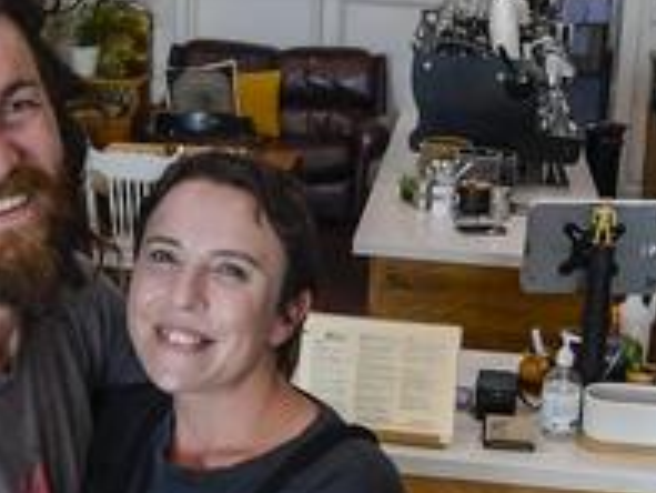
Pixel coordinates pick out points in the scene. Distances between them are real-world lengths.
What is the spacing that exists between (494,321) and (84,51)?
430cm

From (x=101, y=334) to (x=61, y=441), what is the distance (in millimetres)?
186

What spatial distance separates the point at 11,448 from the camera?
4.62 ft

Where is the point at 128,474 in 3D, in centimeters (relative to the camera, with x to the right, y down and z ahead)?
(-20, 23, 149)

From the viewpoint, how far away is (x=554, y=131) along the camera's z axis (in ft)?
16.8

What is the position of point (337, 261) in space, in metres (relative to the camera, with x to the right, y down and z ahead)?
(0.05, 0.08, 7.56)

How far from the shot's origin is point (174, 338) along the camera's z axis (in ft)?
4.67

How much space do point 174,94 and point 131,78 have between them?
1.00 m

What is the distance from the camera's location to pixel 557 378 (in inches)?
115

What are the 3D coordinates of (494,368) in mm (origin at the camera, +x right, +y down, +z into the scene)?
(346, 256, 3193)

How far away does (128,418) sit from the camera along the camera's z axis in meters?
1.56

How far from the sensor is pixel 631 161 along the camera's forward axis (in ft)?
30.3

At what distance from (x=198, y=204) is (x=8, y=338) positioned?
23 centimetres

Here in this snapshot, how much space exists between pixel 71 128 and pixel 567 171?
3794 millimetres

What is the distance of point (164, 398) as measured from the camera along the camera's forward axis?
1.57 m

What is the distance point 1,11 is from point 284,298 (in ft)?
1.31

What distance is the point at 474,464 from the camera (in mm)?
2770

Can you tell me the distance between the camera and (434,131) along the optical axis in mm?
5118
